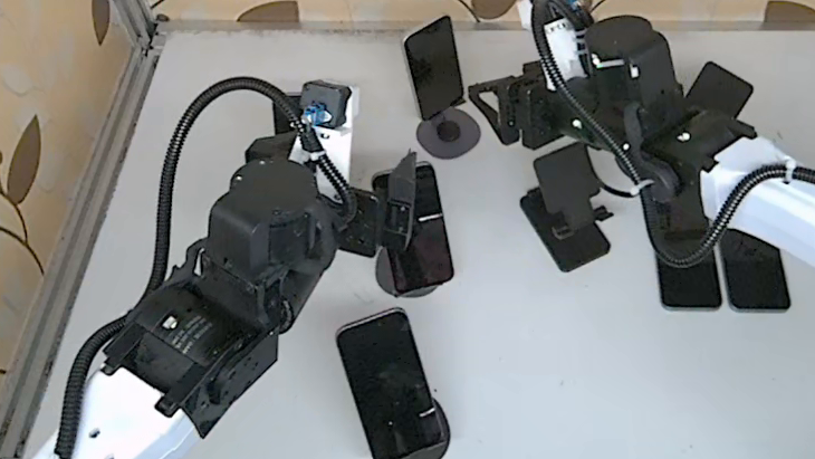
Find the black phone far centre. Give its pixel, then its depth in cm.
(431, 37), 97.6 cm
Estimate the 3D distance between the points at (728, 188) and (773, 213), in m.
0.039
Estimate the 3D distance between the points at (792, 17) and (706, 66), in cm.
31.8
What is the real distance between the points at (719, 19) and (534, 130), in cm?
59.7
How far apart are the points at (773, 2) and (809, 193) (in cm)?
72.6
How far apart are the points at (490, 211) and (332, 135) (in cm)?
46.4
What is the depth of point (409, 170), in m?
0.692
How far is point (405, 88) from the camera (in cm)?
100.4
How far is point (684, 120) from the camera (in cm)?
69.9
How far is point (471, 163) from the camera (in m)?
1.091
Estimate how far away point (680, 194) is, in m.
0.648
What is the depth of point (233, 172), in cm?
54.0
